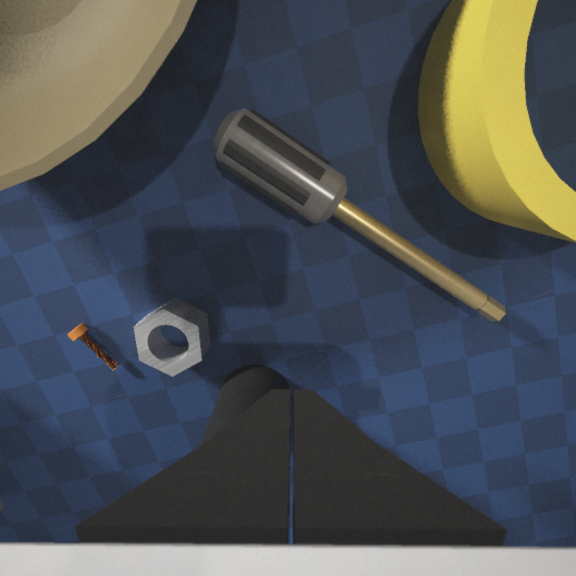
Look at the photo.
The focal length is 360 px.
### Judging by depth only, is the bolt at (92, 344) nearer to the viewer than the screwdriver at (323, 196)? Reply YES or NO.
NO

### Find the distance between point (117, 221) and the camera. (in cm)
14.3

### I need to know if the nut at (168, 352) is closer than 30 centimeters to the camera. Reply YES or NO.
YES

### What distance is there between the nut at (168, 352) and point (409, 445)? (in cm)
11.9

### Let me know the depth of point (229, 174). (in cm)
13.6

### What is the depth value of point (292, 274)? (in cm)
14.6

